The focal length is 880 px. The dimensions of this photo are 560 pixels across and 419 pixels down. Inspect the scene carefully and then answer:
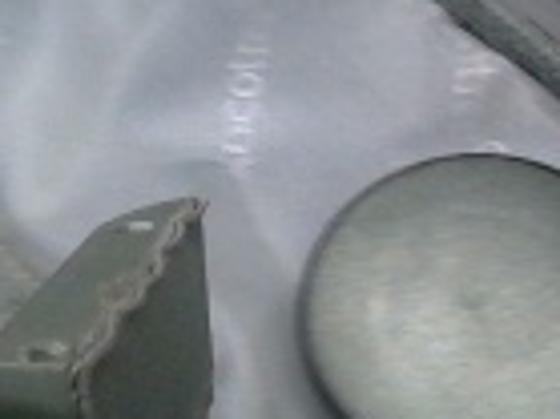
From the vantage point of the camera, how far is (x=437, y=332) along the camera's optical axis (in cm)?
11.8

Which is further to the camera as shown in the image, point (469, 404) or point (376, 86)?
point (376, 86)

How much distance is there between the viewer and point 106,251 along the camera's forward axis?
0.088 metres

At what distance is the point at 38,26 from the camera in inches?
6.60

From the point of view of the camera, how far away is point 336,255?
126 mm

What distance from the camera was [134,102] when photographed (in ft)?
0.527

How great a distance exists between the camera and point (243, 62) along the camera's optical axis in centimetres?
16.3

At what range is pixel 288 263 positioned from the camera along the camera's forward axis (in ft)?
0.458

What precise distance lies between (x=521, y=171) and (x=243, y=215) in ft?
0.154

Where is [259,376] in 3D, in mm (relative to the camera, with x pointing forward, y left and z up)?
(131, 2, -25)

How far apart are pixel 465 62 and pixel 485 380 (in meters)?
0.061

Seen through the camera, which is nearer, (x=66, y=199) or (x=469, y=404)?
(x=469, y=404)

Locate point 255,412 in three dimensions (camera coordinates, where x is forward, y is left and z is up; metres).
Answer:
(0.129, 0.003, -0.029)

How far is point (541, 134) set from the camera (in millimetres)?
139

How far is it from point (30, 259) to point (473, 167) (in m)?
0.070

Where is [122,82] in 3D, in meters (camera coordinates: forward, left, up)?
(0.163, 0.027, 0.023)

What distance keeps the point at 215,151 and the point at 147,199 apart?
0.014m

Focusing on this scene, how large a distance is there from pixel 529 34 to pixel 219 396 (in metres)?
0.078

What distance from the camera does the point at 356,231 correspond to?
0.126 meters
